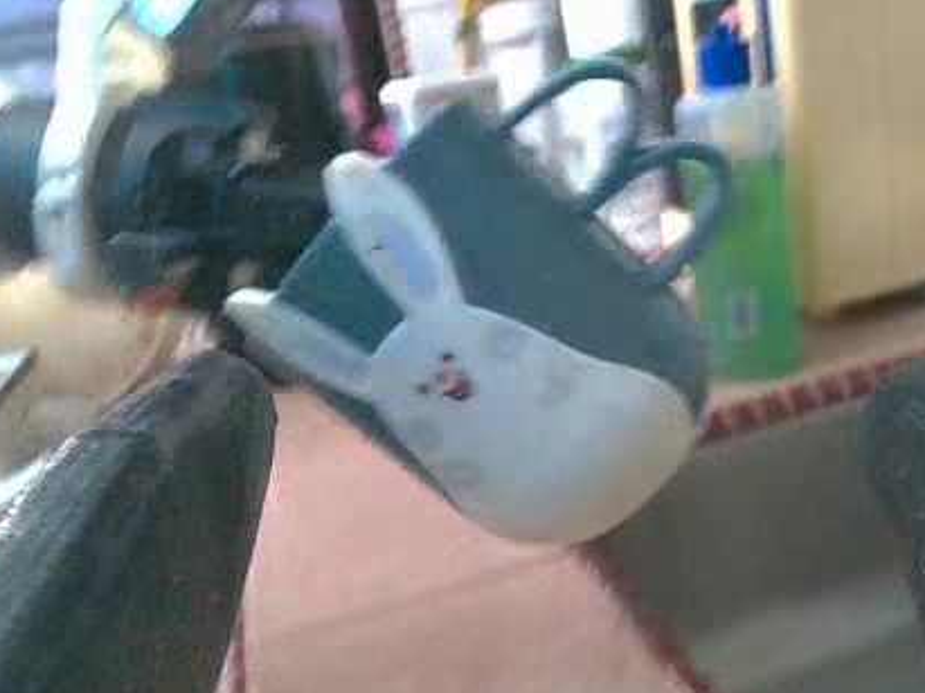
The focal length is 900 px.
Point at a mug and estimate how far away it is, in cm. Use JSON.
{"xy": [462, 311], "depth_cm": 23.2}
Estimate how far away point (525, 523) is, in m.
0.261
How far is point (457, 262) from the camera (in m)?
0.230
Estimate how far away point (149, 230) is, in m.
0.250
